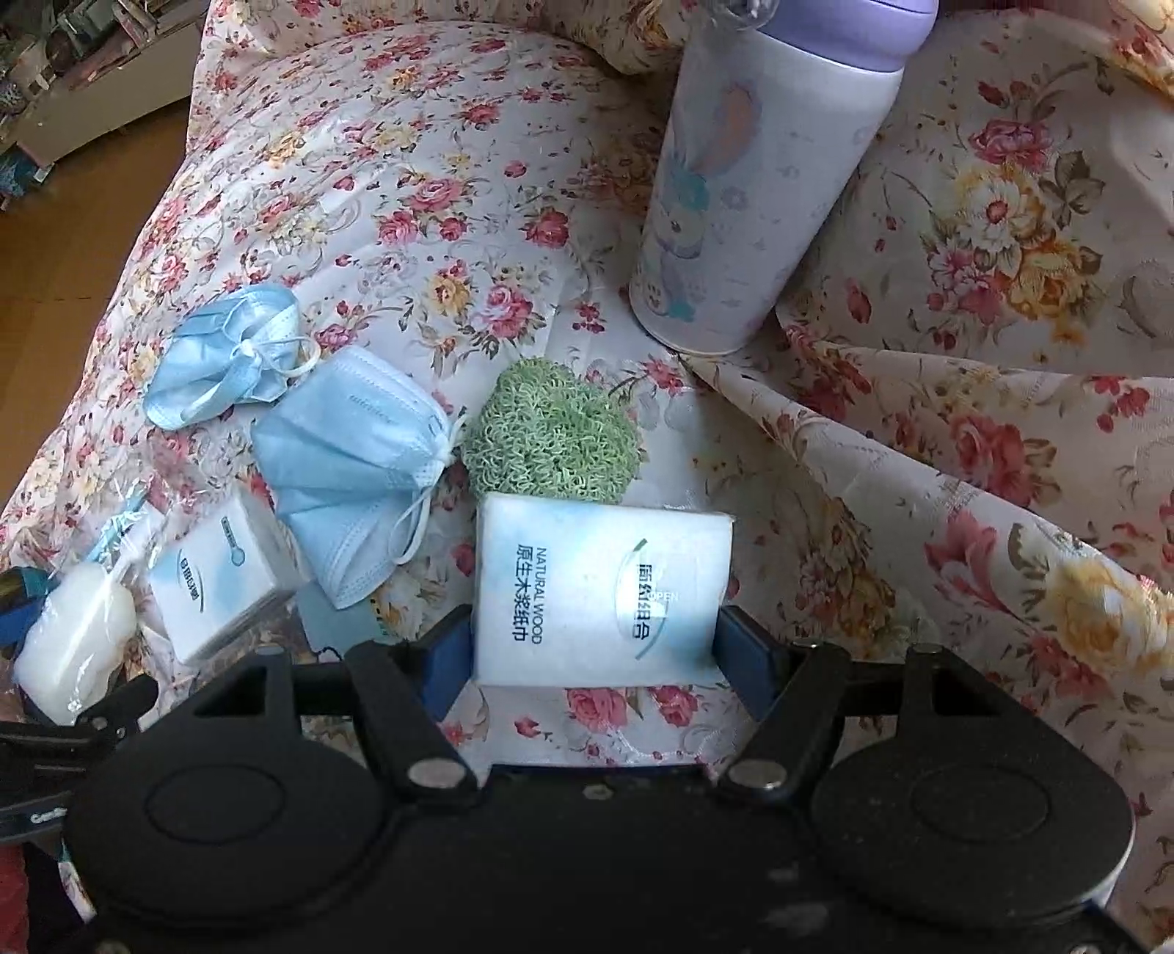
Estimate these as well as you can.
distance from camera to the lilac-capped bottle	13.7 centimetres
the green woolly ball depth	17.6 centimetres
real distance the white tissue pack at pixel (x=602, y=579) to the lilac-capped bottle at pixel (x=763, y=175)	12.3 centimetres
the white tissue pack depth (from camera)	13.1 centimetres
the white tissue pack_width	6.1 centimetres
